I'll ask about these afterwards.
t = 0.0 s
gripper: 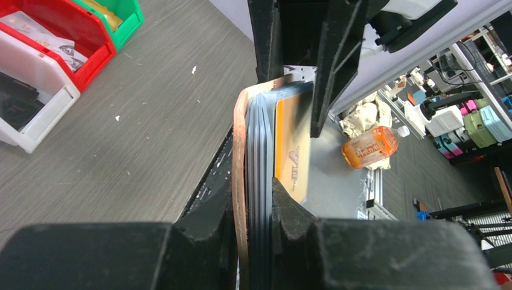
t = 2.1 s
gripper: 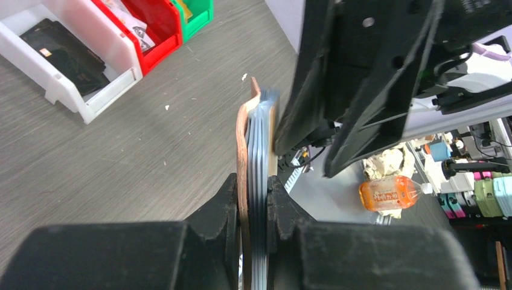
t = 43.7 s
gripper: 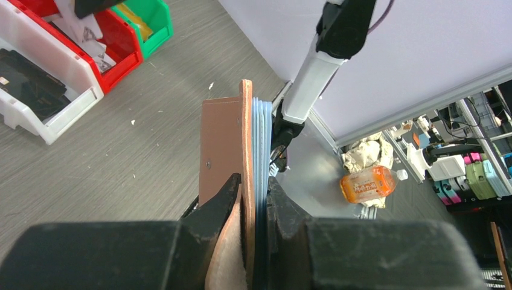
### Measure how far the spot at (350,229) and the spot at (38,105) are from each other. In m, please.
0.5 m

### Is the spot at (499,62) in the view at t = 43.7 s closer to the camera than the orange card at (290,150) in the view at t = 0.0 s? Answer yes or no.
no

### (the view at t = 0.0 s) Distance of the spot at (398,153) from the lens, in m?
3.2 m

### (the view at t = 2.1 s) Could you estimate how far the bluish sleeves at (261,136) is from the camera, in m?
0.1 m

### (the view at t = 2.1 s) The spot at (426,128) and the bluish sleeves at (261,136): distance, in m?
0.9 m

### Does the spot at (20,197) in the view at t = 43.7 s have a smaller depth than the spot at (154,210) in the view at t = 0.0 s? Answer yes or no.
yes

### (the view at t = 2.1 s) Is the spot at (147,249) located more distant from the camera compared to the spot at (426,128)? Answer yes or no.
no

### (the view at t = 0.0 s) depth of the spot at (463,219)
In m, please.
3.1 m

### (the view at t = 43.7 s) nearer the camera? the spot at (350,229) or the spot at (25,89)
the spot at (350,229)

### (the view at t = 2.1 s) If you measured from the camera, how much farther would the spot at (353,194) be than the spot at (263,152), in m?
0.7 m

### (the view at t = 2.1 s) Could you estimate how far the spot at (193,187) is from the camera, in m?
0.5 m

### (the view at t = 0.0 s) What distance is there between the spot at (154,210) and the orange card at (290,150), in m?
0.4 m

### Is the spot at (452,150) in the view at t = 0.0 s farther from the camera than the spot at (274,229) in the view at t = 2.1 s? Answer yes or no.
yes

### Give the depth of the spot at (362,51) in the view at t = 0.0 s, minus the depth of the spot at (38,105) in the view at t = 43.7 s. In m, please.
0.1 m

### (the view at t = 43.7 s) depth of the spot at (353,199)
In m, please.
0.9 m

